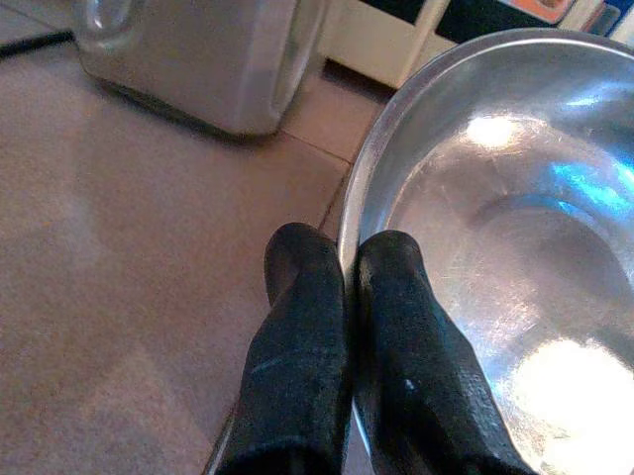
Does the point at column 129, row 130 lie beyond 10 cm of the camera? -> Yes
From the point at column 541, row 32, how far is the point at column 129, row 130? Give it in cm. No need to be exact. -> I get 17 cm.
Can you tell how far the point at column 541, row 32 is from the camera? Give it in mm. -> The camera is 126 mm from the point at column 541, row 32.
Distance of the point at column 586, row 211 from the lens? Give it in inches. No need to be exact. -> It's about 6 in away.
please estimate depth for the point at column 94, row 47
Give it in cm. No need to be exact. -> 18 cm, roughly.
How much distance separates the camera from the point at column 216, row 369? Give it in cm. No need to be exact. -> Its depth is about 12 cm.
